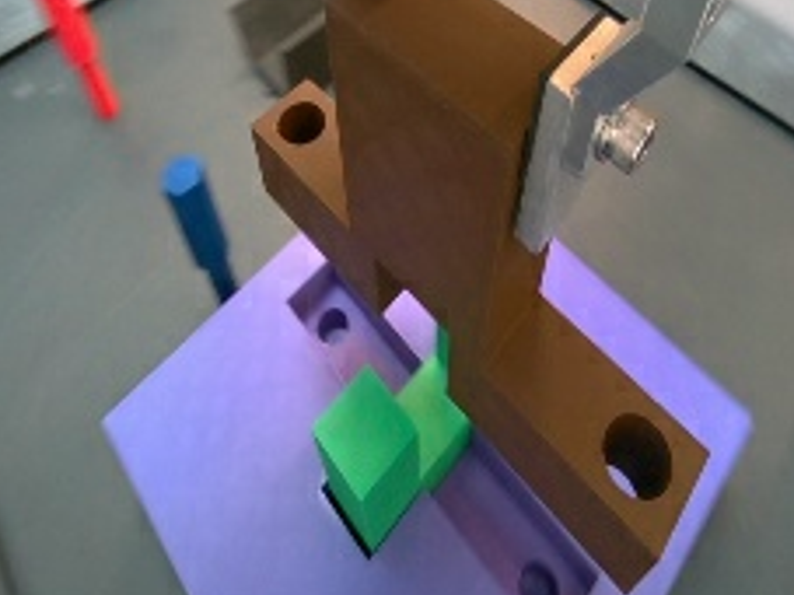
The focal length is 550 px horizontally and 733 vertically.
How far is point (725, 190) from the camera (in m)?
0.401
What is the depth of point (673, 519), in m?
0.154
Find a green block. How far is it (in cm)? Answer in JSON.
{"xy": [369, 446], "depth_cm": 20.9}
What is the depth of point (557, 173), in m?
0.121
